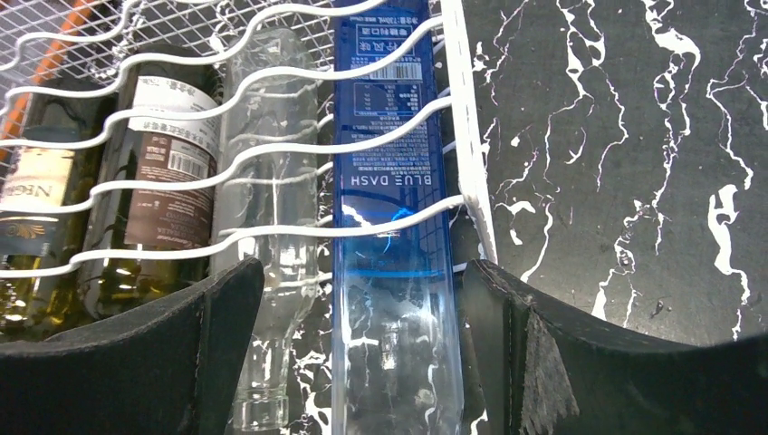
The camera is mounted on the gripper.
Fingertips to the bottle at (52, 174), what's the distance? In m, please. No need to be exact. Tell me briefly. The bottle at (52, 174) lies roughly 0.27 metres from the fingertips.
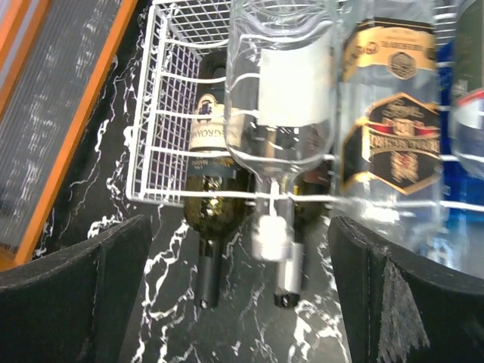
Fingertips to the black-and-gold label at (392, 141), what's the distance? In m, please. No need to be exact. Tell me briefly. The black-and-gold label at (392, 141) lies roughly 0.13 metres from the fingertips.
